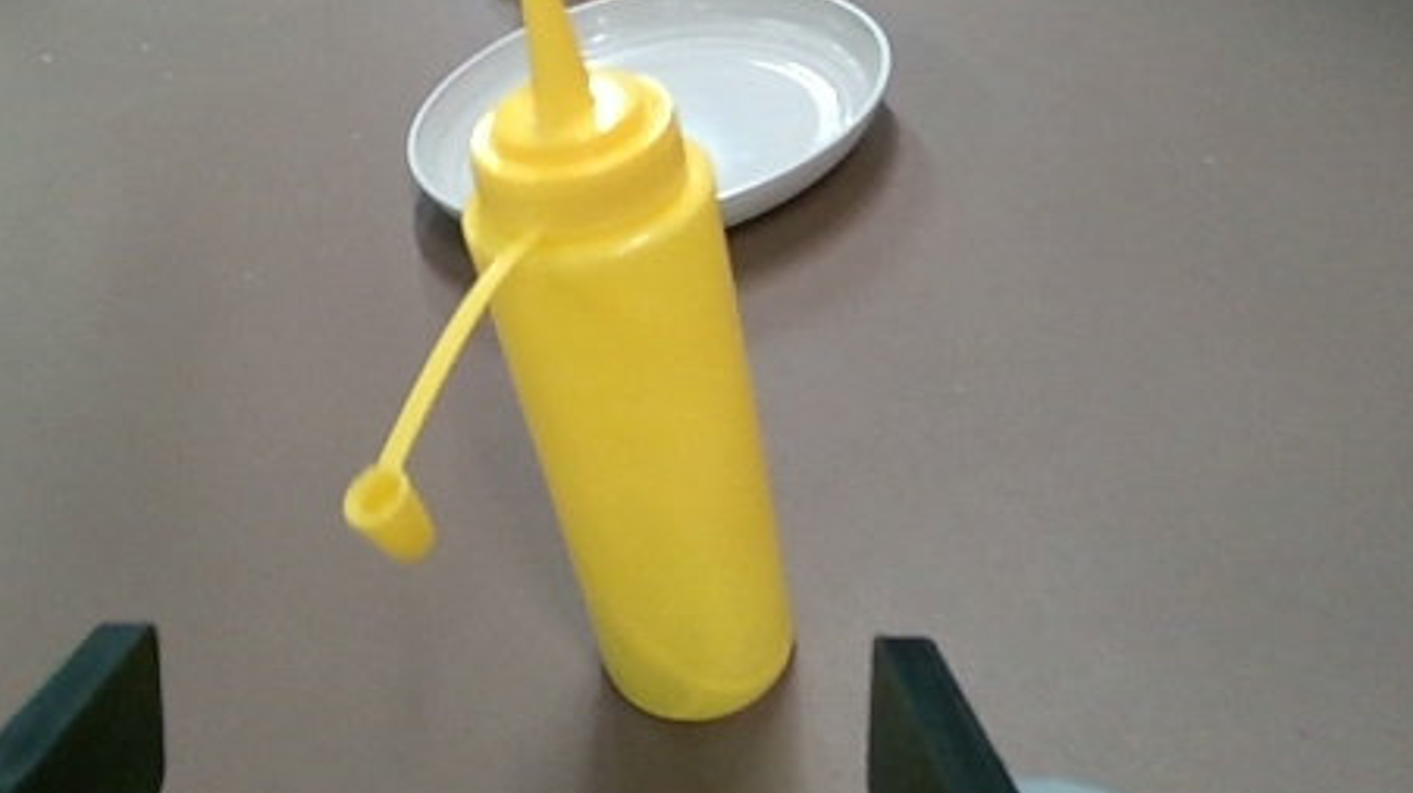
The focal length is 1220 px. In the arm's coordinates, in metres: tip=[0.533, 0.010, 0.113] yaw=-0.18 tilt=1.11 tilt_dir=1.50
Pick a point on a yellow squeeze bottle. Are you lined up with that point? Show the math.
Yellow squeeze bottle: pixel (593, 230)
Where the gripper would land, going straight down: below the picture
Gap right in the picture ~ 0.015 m
Gap up in the picture ~ 0.068 m
Picture right, in the arm's axes = (cos(yaw), sin(yaw)) = (cos(-0.18), sin(-0.18)) = (0.984, -0.179)
Picture up, in the arm's axes = (-sin(yaw), cos(yaw)) = (0.179, 0.984)
Move = gap right * picture right + gap up * picture up = 0.015 * (0.984, -0.179) + 0.068 * (0.179, 0.984) = (0.027, 0.064) m
Target = tip + move = (0.533, 0.010) + (0.027, 0.064) = (0.560, 0.074) m
Length of the move = sqrt(0.027**2 + 0.064**2) = 0.069 m
Lined up (within 0.02 m)? 0.069 >= 0.02, so no
